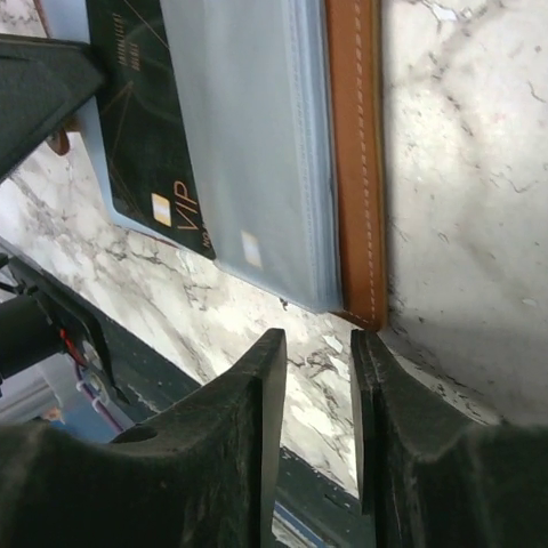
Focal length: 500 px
**To reach where the brown card holder located at (364,45) sits, must the black credit card move closer to the camera or farther from the camera?
(A) farther
(B) closer**
B

**The brown card holder located at (364,45) is fixed in place; which horizontal direction should the black credit card be shifted to reach it?
(A) right
(B) left**
A

